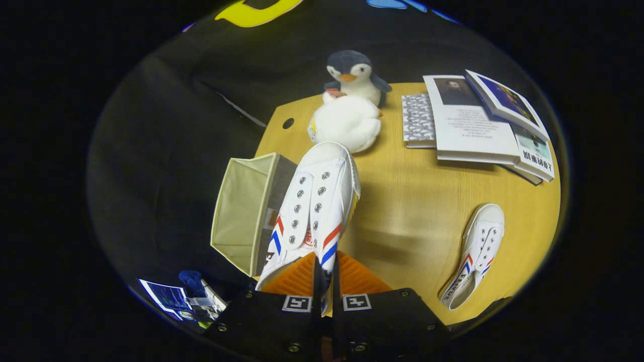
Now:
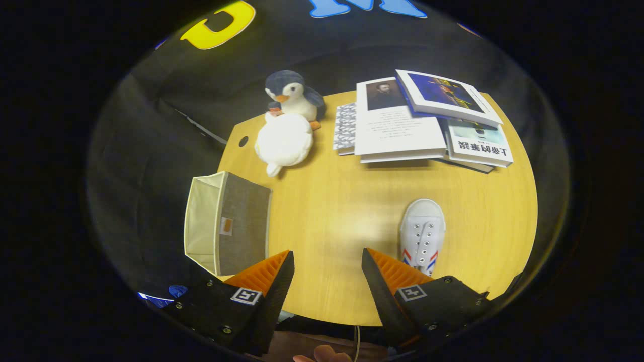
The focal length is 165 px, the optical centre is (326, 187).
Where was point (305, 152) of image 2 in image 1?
[372, 139]
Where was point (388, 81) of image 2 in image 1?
[457, 78]
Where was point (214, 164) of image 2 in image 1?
[252, 146]
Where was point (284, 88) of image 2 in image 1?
[352, 68]
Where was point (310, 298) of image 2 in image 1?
hidden
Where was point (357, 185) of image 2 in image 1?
[426, 182]
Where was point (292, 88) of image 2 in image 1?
[361, 69]
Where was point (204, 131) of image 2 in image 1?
[240, 111]
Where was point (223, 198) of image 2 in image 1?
[272, 183]
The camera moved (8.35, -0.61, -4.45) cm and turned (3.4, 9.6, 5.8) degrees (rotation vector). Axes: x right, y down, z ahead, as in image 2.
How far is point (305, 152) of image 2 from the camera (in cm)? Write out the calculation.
In image 1: (372, 139)
Lens distortion: too large to triangulate
Depth by eye ≈ 39.1 cm
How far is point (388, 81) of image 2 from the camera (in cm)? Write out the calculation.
In image 1: (457, 78)
Lens distortion: too large to triangulate
Depth by eye ≈ 33.1 cm
